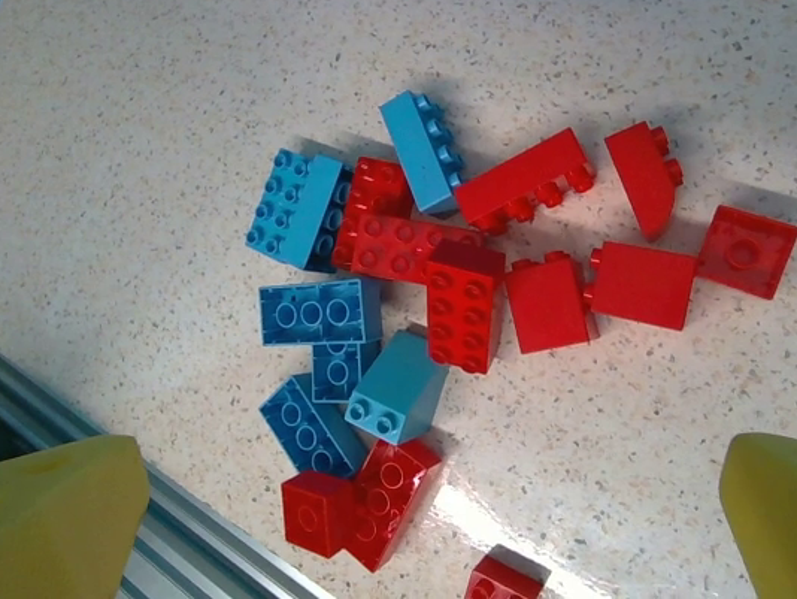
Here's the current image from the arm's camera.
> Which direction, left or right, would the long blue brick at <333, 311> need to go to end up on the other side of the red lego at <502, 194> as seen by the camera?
right
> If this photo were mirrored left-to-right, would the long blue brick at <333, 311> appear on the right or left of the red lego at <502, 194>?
right
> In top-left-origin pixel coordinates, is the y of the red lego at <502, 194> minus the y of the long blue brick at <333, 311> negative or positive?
negative
